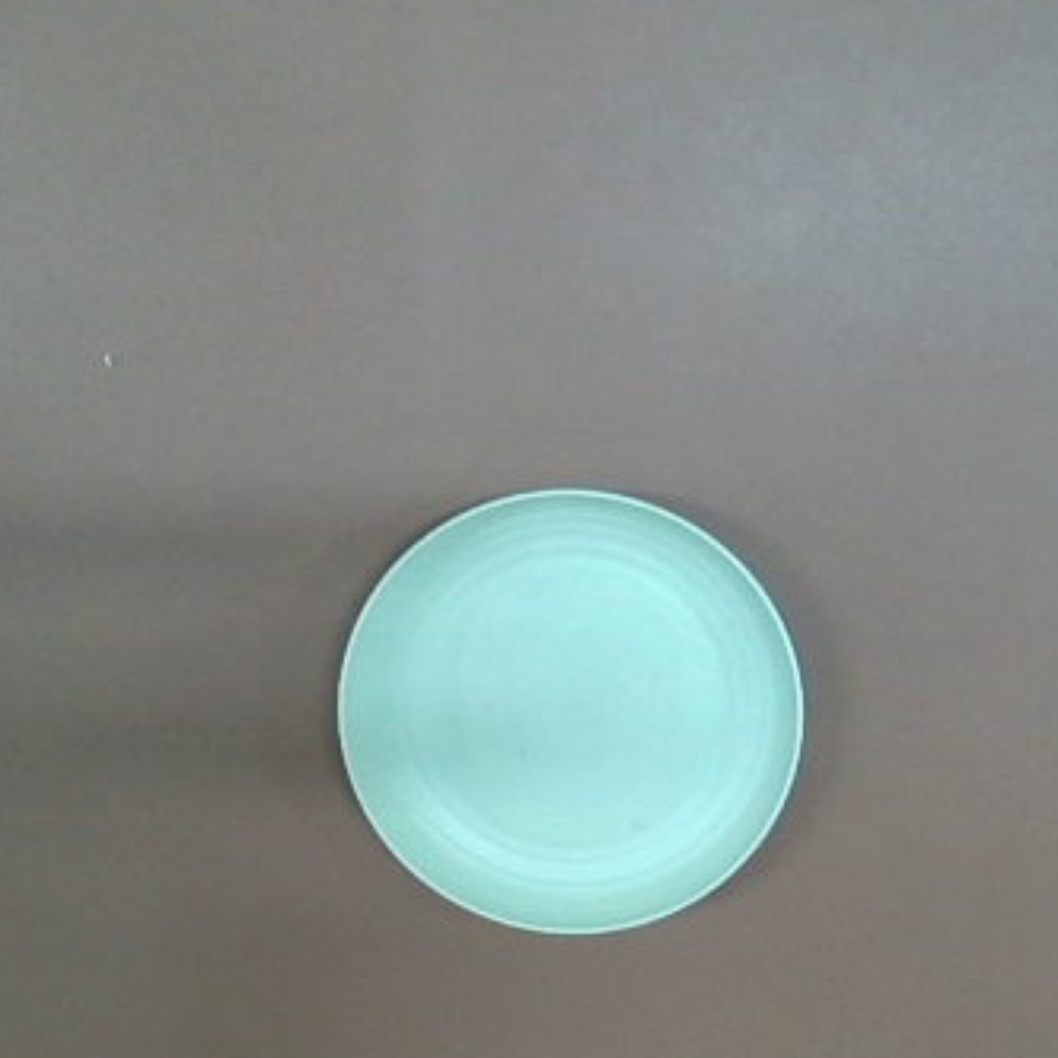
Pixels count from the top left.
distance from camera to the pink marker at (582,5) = Not in the image
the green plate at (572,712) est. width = 0.227 m
